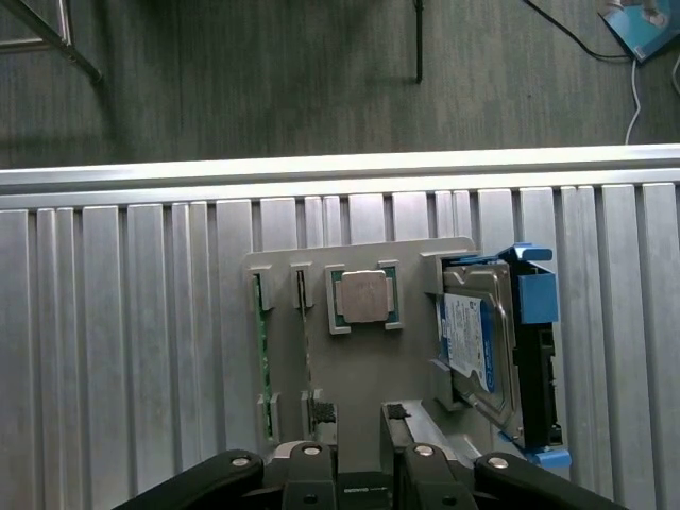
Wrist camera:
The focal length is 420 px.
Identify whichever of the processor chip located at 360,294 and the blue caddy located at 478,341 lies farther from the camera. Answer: the processor chip
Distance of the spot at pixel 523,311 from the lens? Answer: 8.7 inches
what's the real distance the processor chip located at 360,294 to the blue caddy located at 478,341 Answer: 4.4 inches
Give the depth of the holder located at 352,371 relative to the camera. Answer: 14.5 inches
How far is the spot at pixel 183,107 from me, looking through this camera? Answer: 47.6 inches
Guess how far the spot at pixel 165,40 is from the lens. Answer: 48.0 inches
